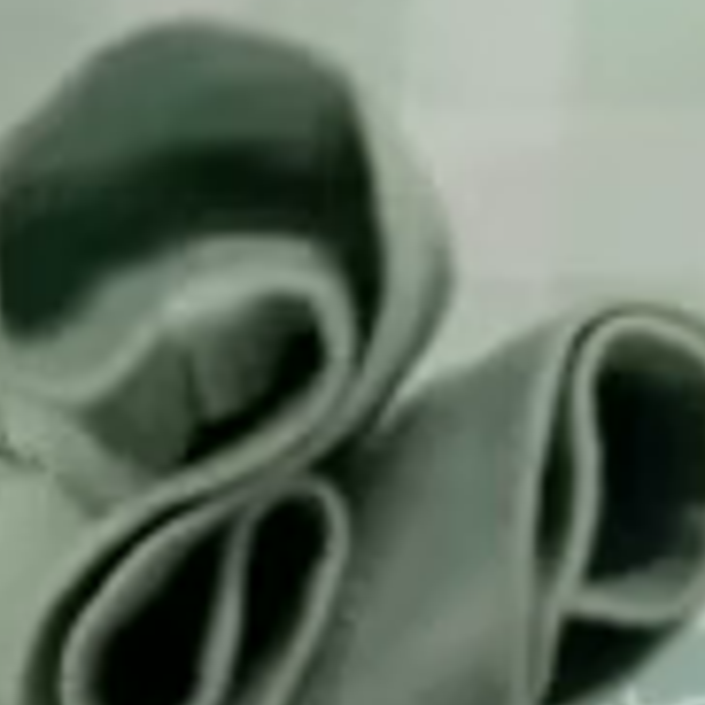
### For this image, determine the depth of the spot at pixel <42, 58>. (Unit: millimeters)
Maybe 466 millimeters.

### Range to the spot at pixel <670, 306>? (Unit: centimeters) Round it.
Maybe 41 centimeters.

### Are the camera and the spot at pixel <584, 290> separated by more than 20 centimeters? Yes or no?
yes

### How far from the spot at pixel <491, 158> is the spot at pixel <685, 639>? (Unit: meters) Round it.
Best guess: 0.12 meters.

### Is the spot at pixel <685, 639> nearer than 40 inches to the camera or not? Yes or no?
yes

